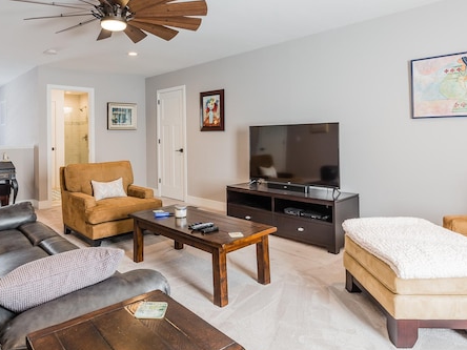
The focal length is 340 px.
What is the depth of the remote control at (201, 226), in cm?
267.9
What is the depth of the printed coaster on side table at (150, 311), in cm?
118.4
